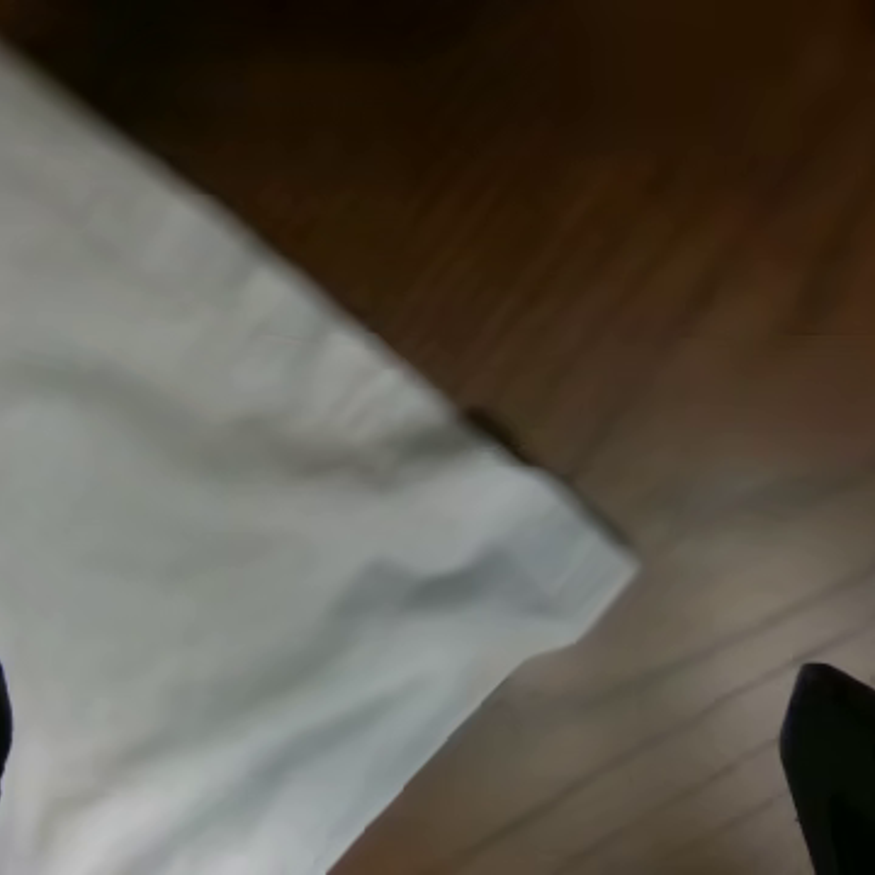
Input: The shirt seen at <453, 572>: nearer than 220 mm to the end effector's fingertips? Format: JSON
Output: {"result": true}
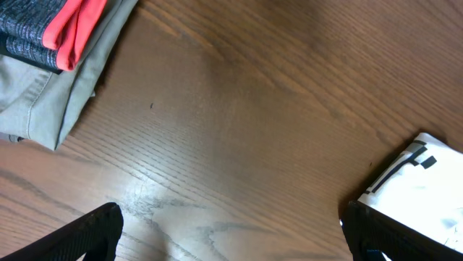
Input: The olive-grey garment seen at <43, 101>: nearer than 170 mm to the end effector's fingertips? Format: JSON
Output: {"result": false}
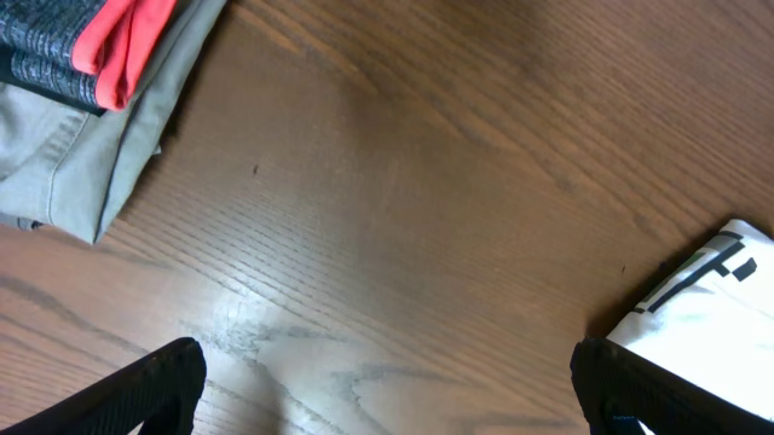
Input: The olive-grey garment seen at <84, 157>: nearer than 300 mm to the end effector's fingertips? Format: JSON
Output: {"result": true}
